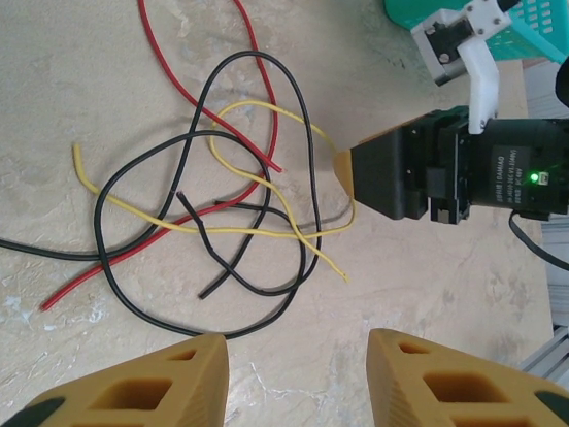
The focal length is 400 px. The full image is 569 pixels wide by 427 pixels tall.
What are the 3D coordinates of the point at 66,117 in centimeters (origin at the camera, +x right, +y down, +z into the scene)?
(-11.3, -5.0, 20.6)

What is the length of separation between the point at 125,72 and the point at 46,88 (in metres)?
0.043

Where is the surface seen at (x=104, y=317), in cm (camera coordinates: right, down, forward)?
(-9.4, 5.4, 21.2)

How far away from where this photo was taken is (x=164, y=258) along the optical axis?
0.235 meters

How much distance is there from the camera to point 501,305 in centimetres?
52.2

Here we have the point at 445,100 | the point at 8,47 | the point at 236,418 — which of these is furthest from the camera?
the point at 445,100

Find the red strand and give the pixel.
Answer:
(158,53)

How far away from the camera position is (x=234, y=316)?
0.263 meters

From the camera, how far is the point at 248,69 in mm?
285

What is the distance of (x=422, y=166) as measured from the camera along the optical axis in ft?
0.811

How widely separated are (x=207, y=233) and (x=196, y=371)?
0.185 metres

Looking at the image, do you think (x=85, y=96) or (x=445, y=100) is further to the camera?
(x=445, y=100)

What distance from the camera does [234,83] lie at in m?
0.276

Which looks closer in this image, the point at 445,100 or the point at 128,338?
the point at 128,338

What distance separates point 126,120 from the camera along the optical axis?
0.226 meters

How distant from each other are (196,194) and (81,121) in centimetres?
7.5

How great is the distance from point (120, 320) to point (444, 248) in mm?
347

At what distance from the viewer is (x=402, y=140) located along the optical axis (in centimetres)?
24.6
